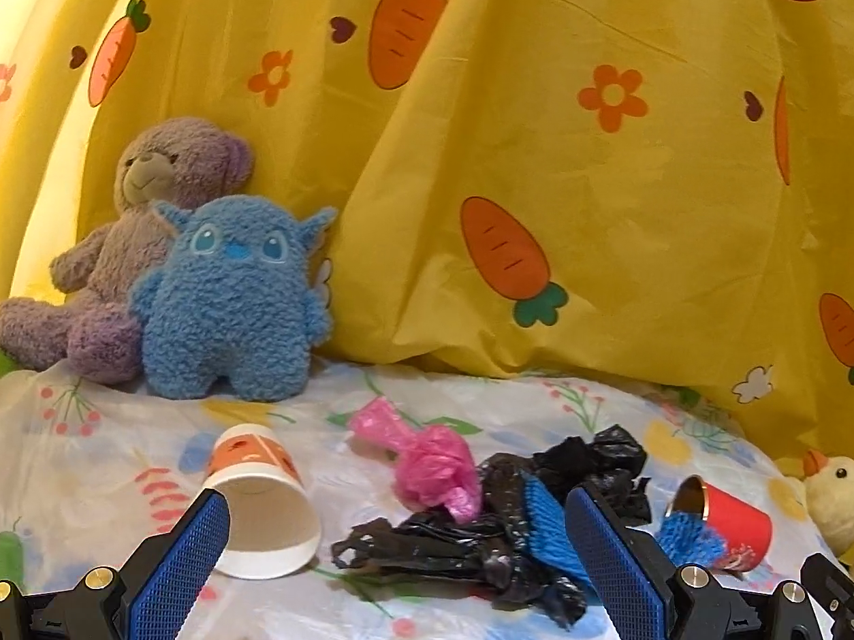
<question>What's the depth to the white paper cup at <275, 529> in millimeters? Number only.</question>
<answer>211</answer>
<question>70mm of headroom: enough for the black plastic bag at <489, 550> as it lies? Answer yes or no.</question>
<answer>yes</answer>
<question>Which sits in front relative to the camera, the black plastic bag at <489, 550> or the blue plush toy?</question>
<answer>black plastic bag</answer>
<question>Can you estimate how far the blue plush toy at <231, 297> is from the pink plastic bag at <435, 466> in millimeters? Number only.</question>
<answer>224</answer>
